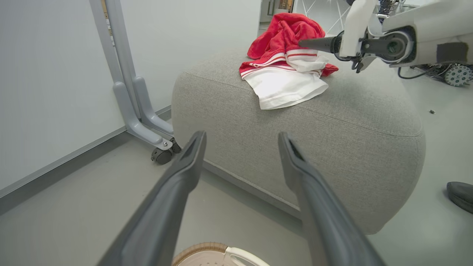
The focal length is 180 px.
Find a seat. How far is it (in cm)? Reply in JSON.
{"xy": [332, 122], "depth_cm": 30.2}
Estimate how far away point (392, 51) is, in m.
0.23
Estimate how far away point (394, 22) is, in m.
0.23
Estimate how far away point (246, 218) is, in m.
0.48
